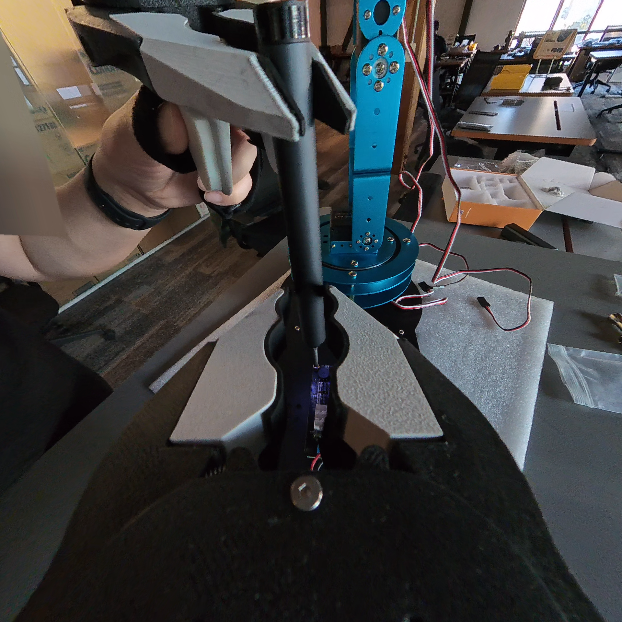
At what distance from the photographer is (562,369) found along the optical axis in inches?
8.96

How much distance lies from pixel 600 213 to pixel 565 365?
1073mm

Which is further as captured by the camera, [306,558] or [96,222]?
[96,222]

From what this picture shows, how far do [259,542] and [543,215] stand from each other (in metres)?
1.45

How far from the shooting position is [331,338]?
110mm

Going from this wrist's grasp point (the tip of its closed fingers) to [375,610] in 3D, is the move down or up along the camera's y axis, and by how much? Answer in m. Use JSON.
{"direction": "down", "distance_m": 0.056}

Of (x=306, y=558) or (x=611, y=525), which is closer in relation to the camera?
(x=306, y=558)

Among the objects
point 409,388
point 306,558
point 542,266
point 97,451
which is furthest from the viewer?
point 542,266

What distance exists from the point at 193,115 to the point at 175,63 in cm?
1.9

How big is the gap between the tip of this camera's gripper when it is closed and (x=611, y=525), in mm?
234

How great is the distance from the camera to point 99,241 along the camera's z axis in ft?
0.88

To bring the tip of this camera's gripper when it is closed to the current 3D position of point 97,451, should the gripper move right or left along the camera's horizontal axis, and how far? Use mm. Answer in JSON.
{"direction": "left", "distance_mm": 168}

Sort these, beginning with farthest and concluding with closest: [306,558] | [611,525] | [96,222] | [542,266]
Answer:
[542,266] > [96,222] > [611,525] > [306,558]

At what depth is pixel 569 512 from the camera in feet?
0.54

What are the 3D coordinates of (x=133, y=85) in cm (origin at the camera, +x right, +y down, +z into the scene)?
(-128.5, -163.3, 189.1)

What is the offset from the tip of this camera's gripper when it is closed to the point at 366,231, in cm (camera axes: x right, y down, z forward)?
(4.6, -5.0, 5.5)

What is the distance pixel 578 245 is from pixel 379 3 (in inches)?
47.40

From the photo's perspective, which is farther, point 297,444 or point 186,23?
point 297,444

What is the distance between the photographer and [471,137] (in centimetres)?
168.6

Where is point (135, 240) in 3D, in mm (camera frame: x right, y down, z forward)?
(-187, -75, 278)

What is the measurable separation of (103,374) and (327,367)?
170.6 centimetres

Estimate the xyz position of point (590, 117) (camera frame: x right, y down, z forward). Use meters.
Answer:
(4.481, -3.101, 4.180)

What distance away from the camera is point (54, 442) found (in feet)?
0.73

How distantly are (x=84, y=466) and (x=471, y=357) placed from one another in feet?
1.09

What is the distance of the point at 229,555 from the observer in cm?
4.3

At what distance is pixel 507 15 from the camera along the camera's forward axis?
4863mm

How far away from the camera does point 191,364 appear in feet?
0.28
